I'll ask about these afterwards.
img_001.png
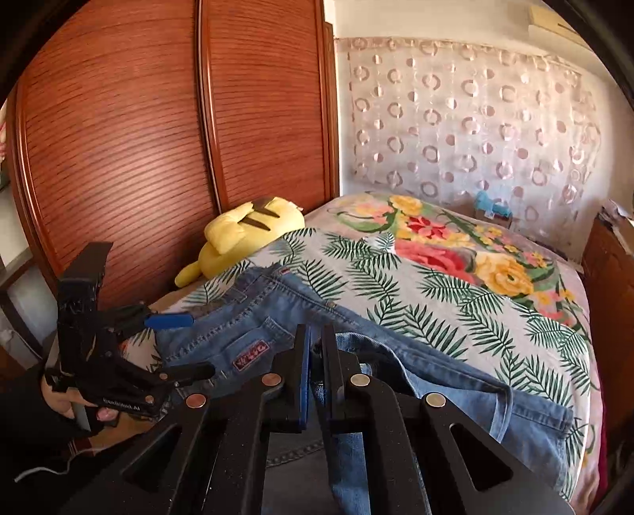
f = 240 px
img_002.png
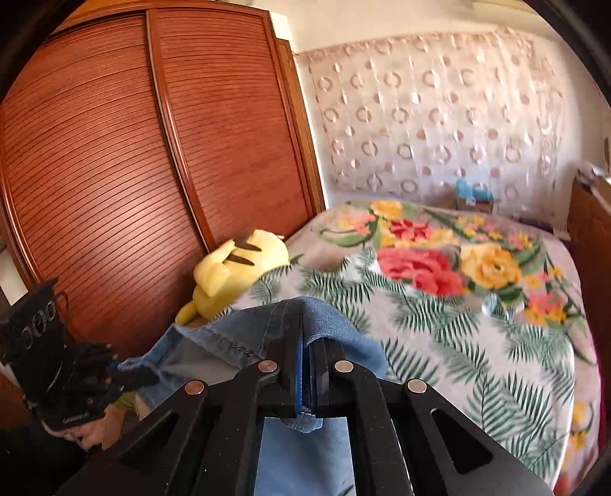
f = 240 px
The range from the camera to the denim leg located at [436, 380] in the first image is 8.6 in.
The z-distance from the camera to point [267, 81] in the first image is 30.1 in.
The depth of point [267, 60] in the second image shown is 34.3 in.
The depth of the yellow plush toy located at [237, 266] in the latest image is 29.4 in.
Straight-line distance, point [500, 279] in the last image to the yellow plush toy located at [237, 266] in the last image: 37.7 in.
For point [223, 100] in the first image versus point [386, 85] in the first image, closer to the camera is point [223, 100] in the first image.
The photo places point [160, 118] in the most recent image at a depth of 24.3 in.
